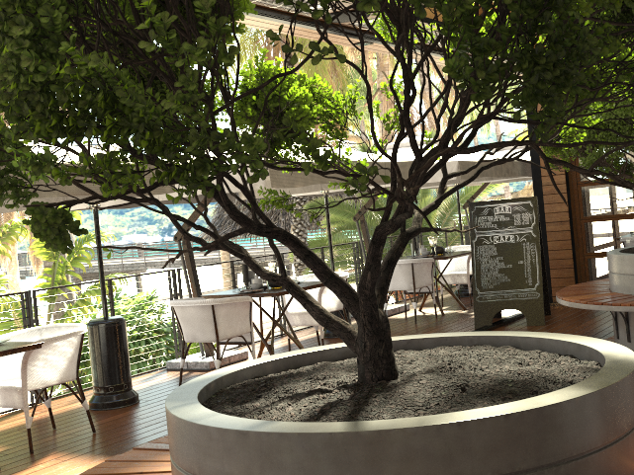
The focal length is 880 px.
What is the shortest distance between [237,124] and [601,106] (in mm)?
1628

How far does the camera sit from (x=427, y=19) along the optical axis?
739cm

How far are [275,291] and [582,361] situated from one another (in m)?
5.13

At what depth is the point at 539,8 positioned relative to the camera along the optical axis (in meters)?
1.70

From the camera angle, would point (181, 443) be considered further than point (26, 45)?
Yes

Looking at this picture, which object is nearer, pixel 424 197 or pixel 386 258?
pixel 386 258

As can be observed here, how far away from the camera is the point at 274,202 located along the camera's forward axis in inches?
154

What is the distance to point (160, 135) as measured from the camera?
6.13 ft

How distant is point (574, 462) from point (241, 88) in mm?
2422

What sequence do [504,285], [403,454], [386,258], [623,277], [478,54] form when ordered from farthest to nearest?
[504,285] > [623,277] > [386,258] > [403,454] > [478,54]

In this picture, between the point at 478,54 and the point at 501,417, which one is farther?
the point at 501,417

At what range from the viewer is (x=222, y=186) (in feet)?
8.92

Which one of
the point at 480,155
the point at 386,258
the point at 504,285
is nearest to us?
the point at 386,258

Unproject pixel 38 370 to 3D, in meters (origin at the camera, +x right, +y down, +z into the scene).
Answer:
(-1.88, 0.90, 6.15)

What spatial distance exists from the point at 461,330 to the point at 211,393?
663cm

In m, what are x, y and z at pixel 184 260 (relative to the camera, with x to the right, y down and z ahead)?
(-1.35, 0.23, 9.16)

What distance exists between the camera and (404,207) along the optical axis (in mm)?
2611

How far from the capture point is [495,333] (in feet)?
12.1

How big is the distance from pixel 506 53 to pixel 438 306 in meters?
9.47

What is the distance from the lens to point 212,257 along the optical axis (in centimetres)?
4440

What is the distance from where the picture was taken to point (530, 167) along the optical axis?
11392 mm

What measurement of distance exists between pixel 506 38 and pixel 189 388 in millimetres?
1905

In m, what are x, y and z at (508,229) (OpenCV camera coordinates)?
(2.13, -0.09, 9.62)
